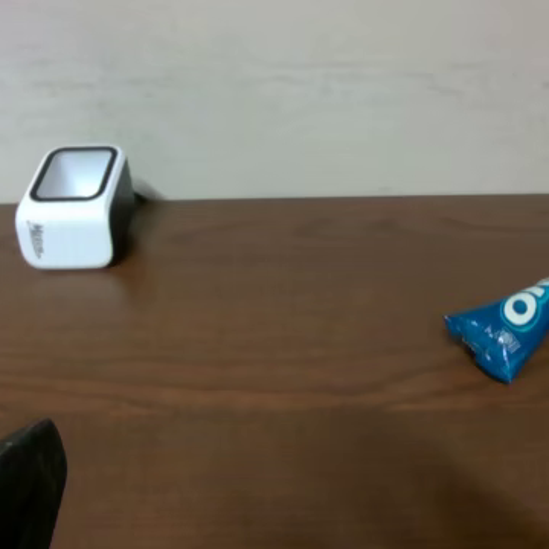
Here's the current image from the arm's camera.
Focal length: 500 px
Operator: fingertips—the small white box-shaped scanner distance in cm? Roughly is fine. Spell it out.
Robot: forty-two centimetres
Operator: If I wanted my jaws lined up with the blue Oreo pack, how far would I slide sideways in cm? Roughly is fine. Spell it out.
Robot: right fourteen centimetres
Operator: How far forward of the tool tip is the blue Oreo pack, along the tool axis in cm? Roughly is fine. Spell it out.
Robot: twenty-two centimetres
